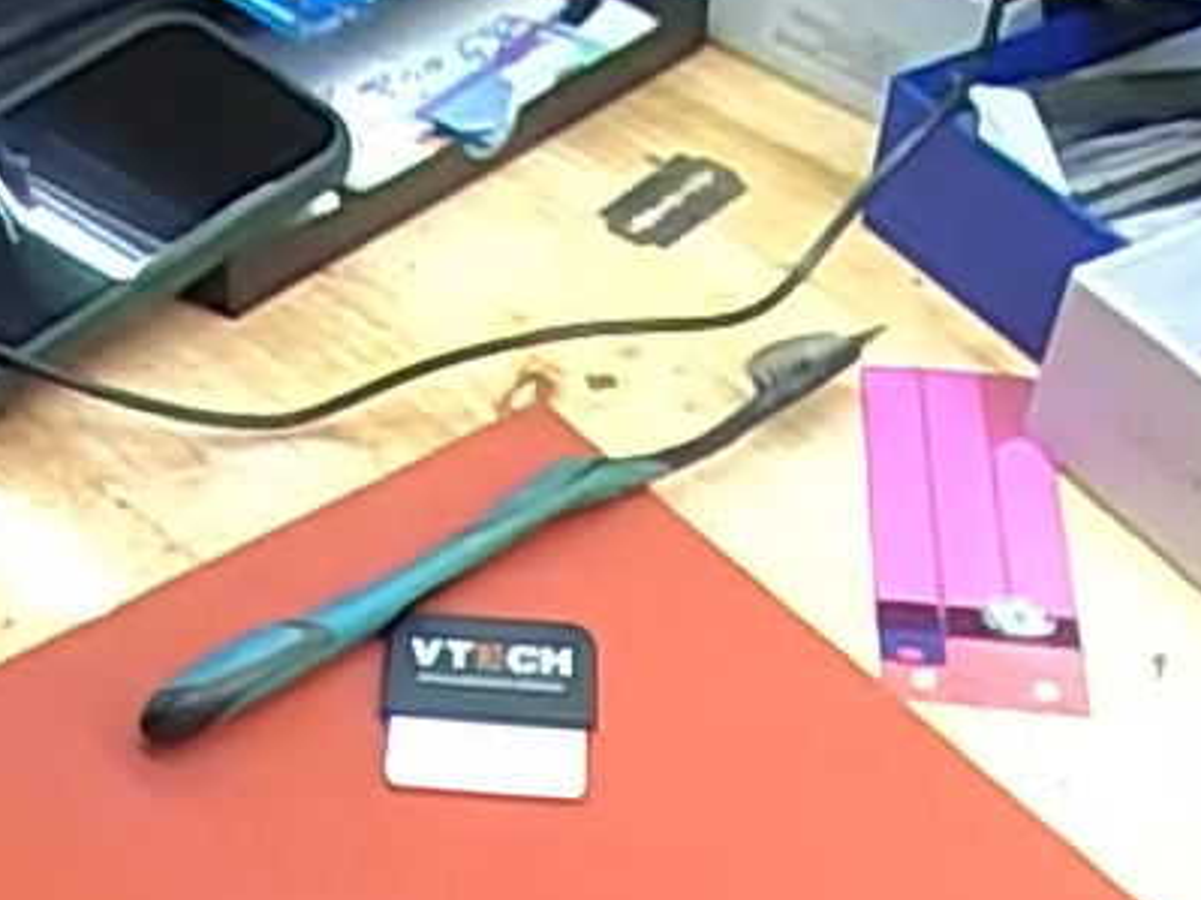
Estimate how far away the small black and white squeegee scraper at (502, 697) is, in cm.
37.6
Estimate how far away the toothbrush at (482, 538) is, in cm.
41.4
